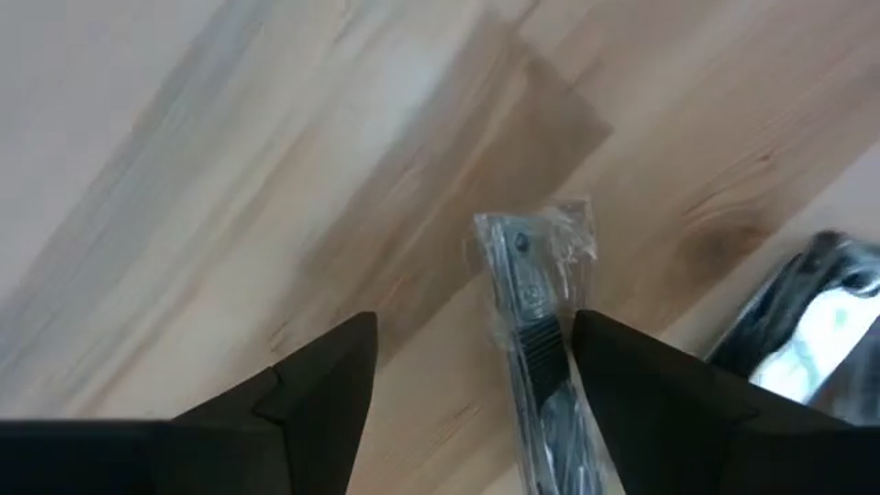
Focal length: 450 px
To line the gripper up with the slim silvery tube located at (531, 297) in its own frame, it must move 10 millimetres up.
Measured against the claw, the slim silvery tube located at (531, 297) lies right.
The slim silvery tube located at (531, 297) lies at roughly 105 millimetres from the camera.
